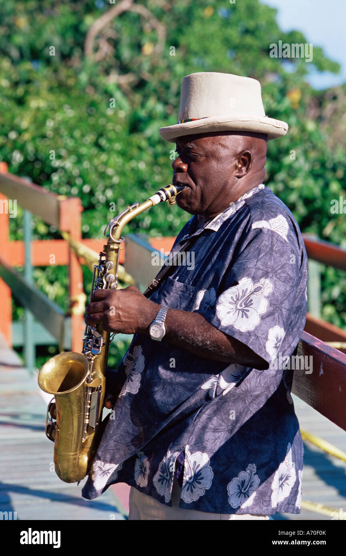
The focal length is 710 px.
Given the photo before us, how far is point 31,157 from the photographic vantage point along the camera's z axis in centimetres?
700

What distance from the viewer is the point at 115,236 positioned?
2.28 m

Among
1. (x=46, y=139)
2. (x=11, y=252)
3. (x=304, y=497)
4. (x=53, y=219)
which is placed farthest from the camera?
(x=46, y=139)

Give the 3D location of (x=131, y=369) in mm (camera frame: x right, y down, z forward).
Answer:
(-118, 259, 2016)

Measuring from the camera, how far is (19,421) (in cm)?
427

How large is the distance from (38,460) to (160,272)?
1.98 metres

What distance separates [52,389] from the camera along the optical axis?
223 centimetres

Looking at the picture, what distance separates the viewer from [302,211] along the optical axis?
23.4 ft

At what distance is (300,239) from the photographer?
187 centimetres

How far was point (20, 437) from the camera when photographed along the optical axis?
4008mm

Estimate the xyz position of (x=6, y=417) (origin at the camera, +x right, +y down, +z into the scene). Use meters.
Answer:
(-1.01, 0.85, 4.32)

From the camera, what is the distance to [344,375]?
1.67 meters

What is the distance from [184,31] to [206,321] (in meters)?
15.1

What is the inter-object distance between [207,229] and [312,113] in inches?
740

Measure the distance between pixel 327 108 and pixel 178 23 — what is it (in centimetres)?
549

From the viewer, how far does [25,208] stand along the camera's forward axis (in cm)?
507

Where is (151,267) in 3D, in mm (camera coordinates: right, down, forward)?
(-93, -48, 3088)

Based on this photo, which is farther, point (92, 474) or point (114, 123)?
point (114, 123)

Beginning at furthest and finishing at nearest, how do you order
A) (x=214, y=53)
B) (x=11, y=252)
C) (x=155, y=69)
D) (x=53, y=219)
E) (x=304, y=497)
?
(x=214, y=53)
(x=155, y=69)
(x=11, y=252)
(x=53, y=219)
(x=304, y=497)

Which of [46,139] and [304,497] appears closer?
[304,497]

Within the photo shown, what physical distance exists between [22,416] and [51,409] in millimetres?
2127

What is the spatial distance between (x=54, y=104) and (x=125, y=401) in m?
6.34

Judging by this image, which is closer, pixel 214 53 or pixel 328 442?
pixel 328 442
